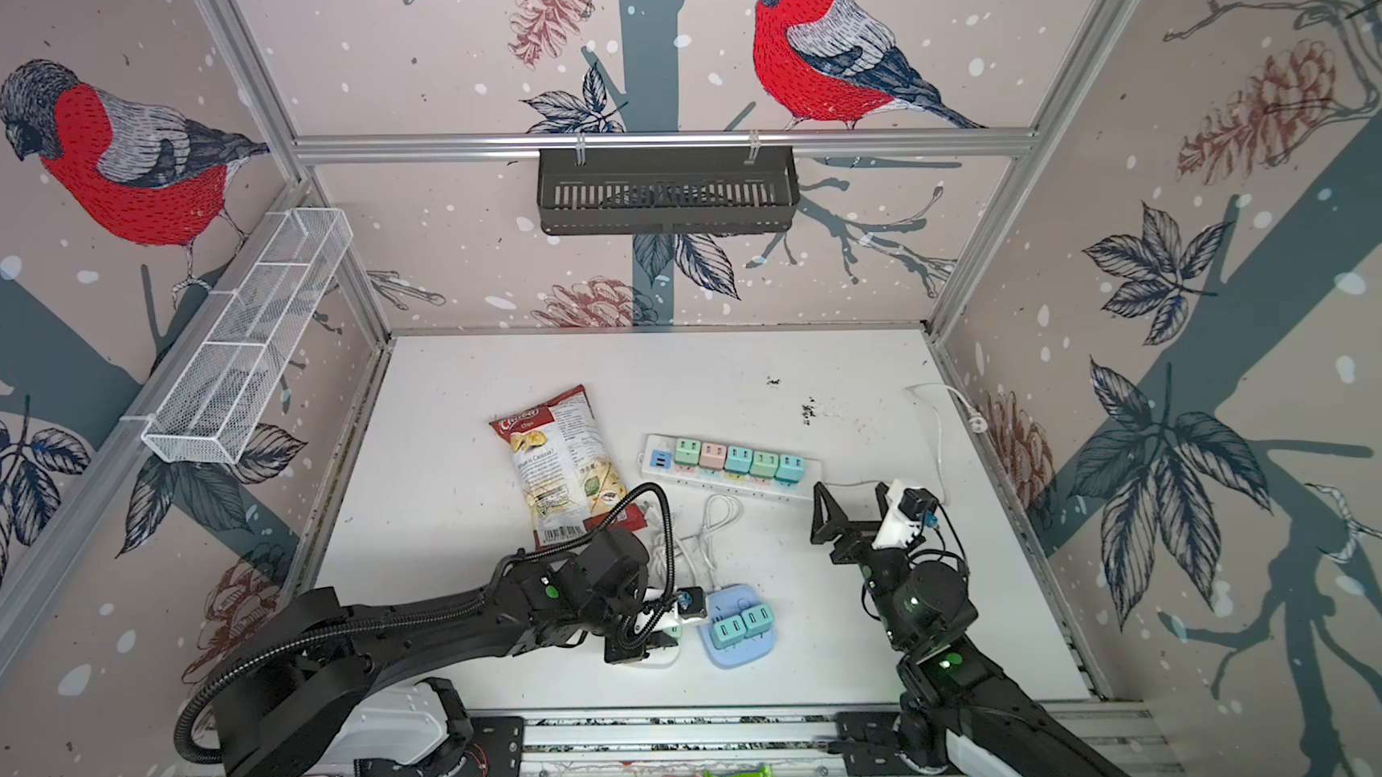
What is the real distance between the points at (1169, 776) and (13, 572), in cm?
130.0
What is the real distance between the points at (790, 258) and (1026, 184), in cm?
40.0
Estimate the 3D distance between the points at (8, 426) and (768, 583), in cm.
90.0
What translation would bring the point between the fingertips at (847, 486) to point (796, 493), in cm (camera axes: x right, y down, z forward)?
-2.7, 3.8, 14.9
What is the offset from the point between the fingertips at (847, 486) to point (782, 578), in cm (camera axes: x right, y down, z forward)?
-6.6, 15.7, 9.0
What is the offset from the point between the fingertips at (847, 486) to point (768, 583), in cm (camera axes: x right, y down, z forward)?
-9.0, 16.3, 8.3
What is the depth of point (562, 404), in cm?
104.1
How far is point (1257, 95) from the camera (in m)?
0.596
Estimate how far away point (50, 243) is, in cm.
59.3
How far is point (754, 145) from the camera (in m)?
0.921
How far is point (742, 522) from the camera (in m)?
0.958
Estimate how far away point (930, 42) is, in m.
0.853
